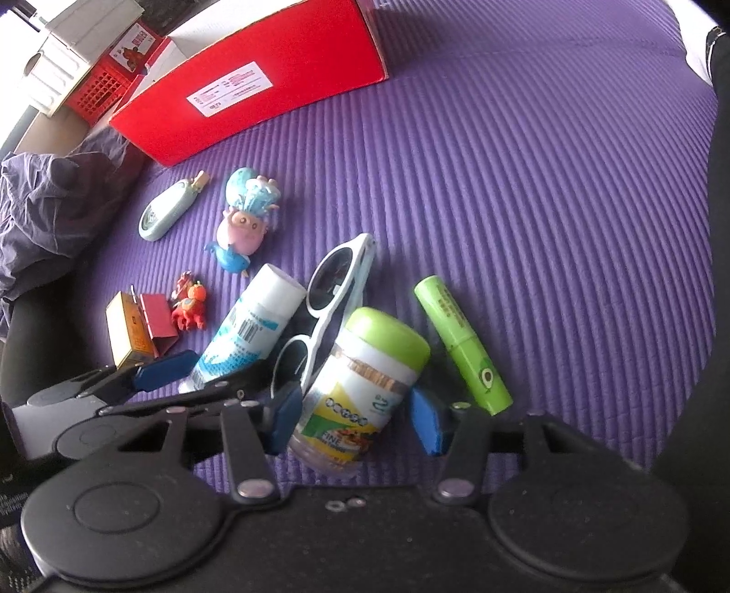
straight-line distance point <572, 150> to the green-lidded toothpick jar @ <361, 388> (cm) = 21.1
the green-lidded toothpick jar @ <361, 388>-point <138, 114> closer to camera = green-lidded toothpick jar @ <361, 388>
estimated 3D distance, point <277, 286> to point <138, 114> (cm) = 25.8
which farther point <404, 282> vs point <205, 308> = point <205, 308>
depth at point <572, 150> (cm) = 18.2
